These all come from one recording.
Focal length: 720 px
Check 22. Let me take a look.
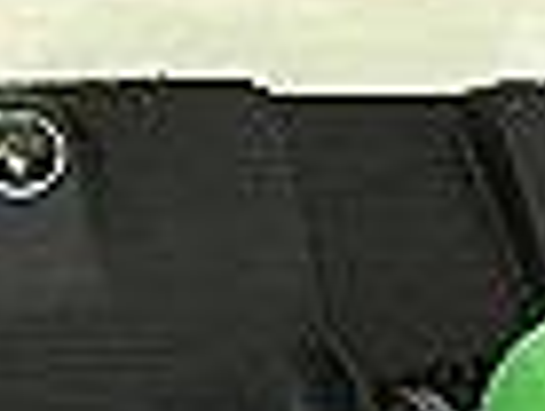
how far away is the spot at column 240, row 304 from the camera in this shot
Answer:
As far as I can tell, the spot at column 240, row 304 is 44.9cm from the camera.
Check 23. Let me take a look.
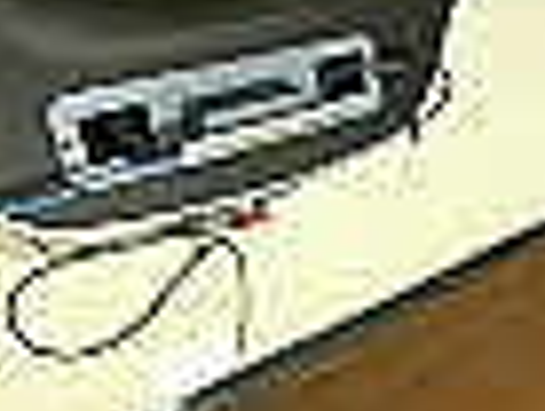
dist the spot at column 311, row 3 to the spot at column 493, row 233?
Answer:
The real-world distance between the spot at column 311, row 3 and the spot at column 493, row 233 is approximately 73.3cm.
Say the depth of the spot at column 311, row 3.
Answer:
In this image, the depth of the spot at column 311, row 3 is roughly 48.1cm.
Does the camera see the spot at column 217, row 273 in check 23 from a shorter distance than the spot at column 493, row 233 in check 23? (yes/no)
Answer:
Yes.
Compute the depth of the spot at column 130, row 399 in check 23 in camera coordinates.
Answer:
The range from the camera to the spot at column 130, row 399 in check 23 is 88.8cm.
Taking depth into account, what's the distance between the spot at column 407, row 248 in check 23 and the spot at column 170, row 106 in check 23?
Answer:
As the crow flies, the spot at column 407, row 248 in check 23 to the spot at column 170, row 106 in check 23 is 64.4cm.
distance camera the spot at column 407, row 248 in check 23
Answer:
The z-distance from the camera to the spot at column 407, row 248 in check 23 is 102.8cm.
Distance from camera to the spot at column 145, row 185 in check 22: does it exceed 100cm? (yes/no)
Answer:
No.
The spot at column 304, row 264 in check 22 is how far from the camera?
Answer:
The distance from the camera to the spot at column 304, row 264 in check 22 is 46.6cm.
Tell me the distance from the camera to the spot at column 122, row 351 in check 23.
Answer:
The camera's distance to the spot at column 122, row 351 in check 23 comes out to 85.9cm.
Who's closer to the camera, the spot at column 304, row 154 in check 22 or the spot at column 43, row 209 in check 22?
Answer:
When the spot at column 304, row 154 in check 22 and the spot at column 43, row 209 in check 22 are compared by distance to the camera, the closer is the spot at column 43, row 209 in check 22.
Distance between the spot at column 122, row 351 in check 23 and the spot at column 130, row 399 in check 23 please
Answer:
Measured in 3D, the distance from the spot at column 122, row 351 in check 23 to the spot at column 130, row 399 in check 23 is 7.0cm.
